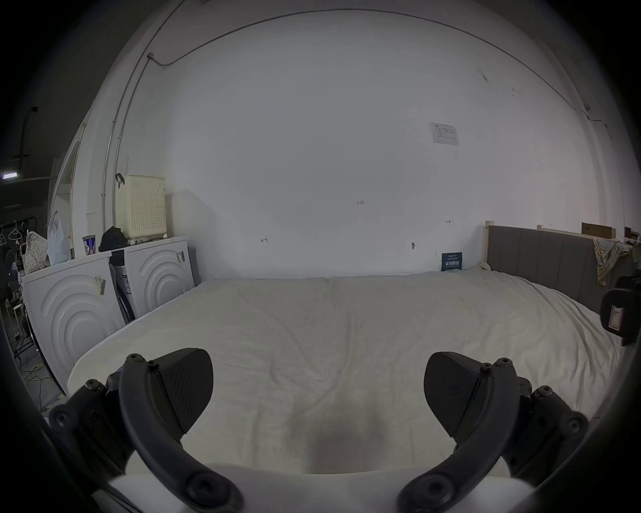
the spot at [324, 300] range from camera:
0.81 metres
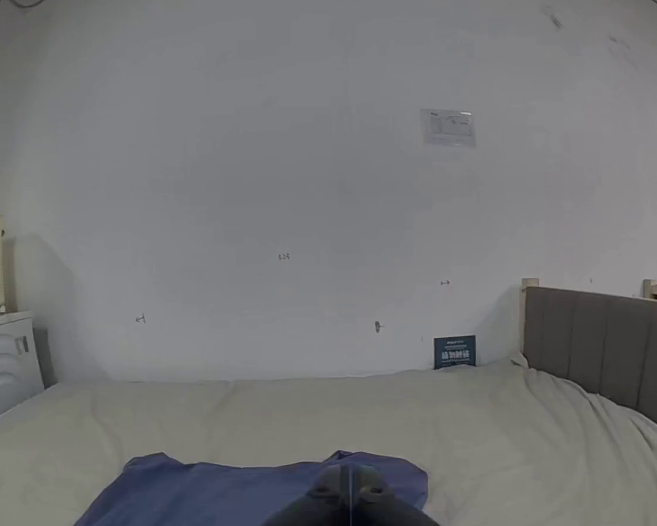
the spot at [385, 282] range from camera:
1.25 metres
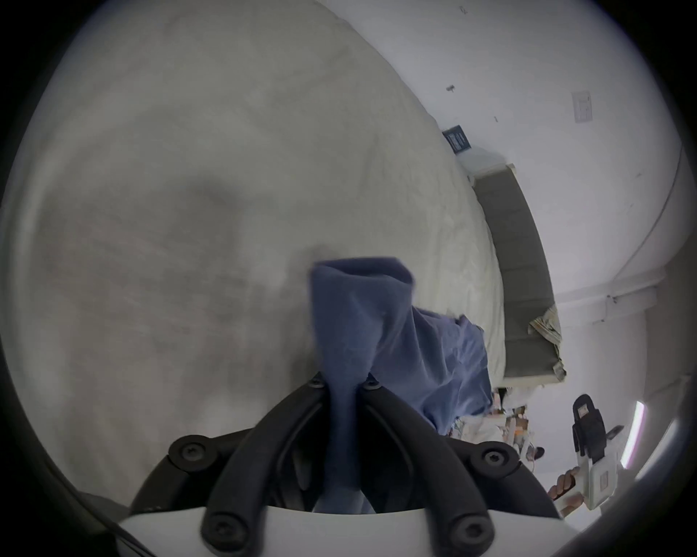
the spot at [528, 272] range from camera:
0.71 metres
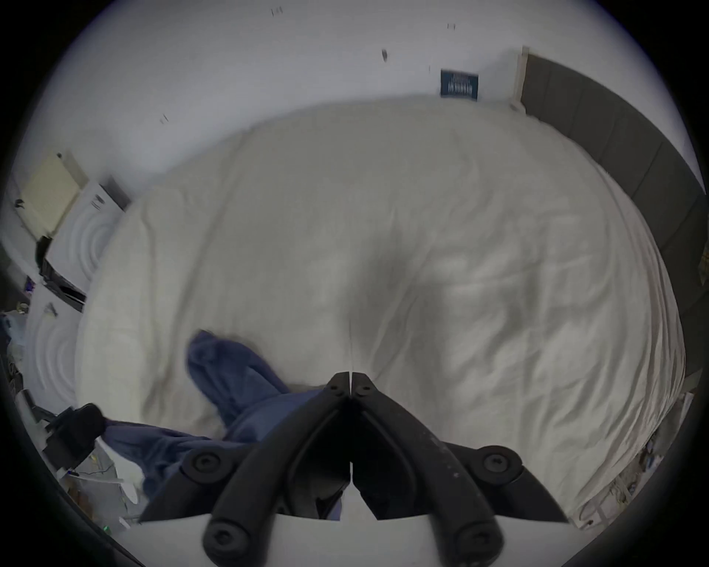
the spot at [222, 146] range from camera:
0.56 metres
